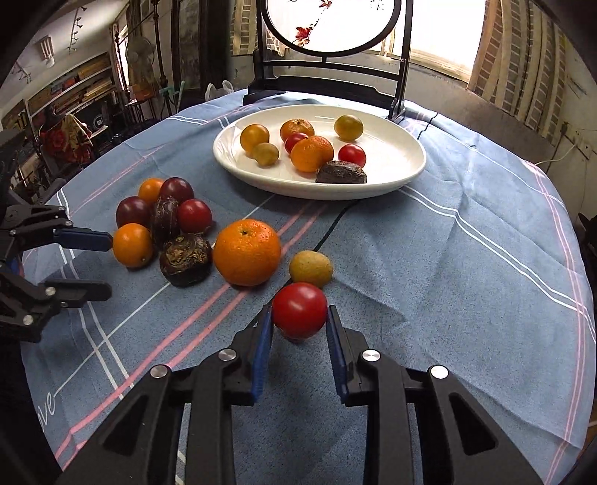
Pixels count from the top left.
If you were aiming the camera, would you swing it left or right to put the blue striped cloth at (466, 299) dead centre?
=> right
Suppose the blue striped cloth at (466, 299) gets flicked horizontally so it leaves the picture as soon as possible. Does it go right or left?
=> right
